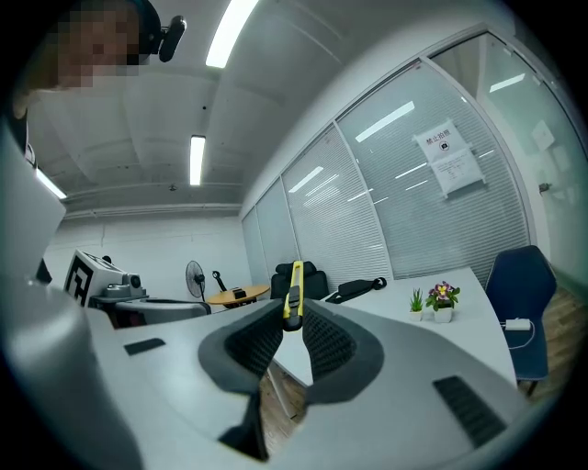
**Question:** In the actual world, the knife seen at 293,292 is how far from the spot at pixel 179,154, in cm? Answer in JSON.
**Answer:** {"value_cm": 357.9}

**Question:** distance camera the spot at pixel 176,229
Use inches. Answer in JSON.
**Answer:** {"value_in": 111.1}

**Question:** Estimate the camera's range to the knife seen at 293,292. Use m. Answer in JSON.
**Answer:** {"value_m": 0.124}

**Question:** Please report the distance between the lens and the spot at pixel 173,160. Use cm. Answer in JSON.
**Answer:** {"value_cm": 223.0}

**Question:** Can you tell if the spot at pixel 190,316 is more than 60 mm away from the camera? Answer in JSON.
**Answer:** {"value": true}

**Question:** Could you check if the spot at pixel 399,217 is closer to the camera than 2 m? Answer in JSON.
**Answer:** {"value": true}

